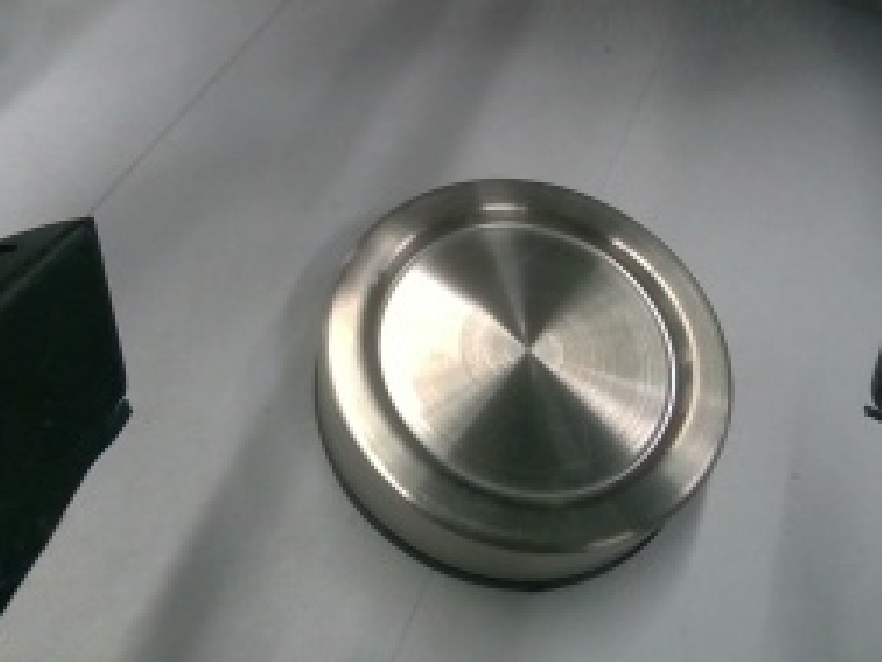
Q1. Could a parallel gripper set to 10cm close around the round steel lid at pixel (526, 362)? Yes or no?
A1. Yes.

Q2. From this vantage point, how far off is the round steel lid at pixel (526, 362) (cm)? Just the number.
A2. 13.0

